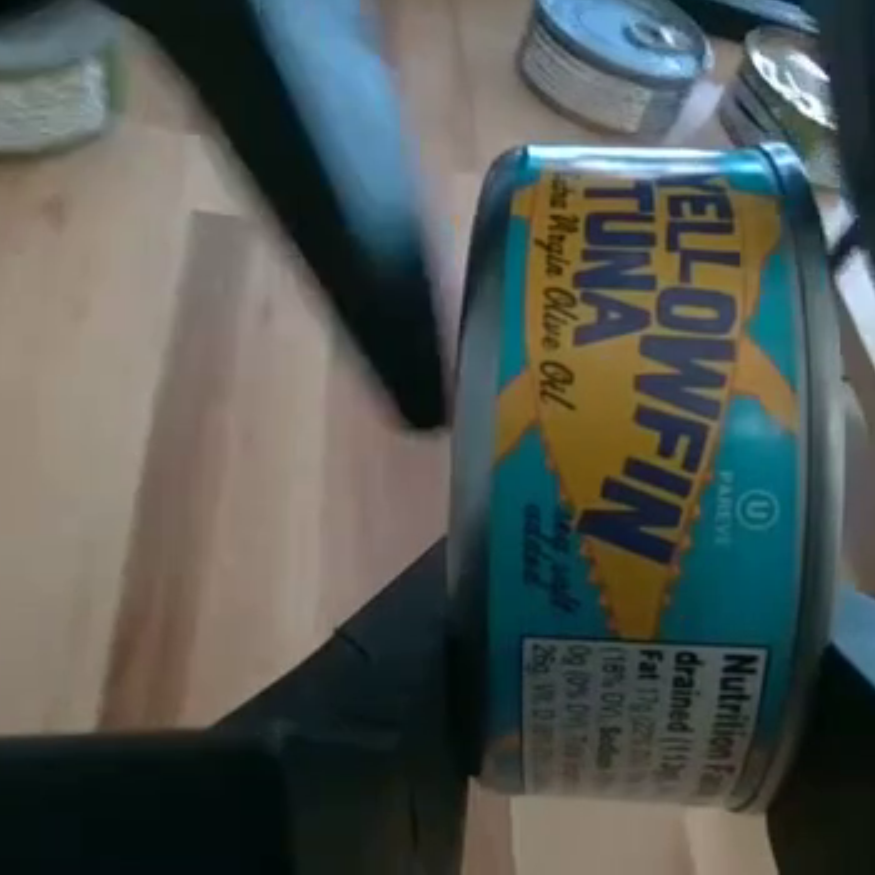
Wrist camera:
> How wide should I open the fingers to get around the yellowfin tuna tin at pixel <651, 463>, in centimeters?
Approximately 3.4 cm.
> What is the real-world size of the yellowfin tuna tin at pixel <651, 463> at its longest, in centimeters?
Approximately 6.6 cm.
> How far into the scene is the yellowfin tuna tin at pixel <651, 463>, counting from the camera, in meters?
Approximately 0.071 m.
